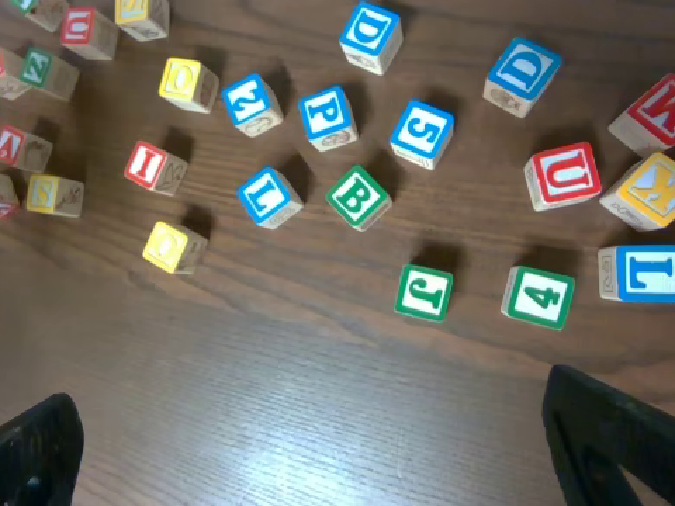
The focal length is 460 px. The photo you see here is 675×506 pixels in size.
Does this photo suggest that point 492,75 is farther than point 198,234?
No

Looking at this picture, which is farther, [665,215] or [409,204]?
[409,204]

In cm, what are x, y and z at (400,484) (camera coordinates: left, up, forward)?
(-4.1, -15.4, 30.7)

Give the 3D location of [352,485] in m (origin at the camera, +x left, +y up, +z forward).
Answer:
(-0.009, -0.160, 0.314)

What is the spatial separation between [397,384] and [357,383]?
2.7cm

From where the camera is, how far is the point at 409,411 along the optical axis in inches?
12.15

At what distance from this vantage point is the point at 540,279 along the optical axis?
10.54 inches

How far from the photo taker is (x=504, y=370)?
298 millimetres

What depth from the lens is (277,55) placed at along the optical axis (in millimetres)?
342

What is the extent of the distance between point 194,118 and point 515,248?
255 mm

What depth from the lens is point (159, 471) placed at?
13.65 inches

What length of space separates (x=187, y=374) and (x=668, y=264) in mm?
316

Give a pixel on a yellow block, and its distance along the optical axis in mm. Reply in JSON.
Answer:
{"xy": [186, 85], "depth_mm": 324}

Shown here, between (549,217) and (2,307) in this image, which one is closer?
(549,217)

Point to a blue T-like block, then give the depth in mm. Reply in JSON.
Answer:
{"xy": [641, 274], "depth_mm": 257}

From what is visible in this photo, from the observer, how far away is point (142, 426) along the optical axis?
1.155 ft

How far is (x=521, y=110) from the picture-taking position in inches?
11.47

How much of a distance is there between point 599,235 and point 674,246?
0.132 feet

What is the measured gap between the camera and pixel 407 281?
0.283 metres
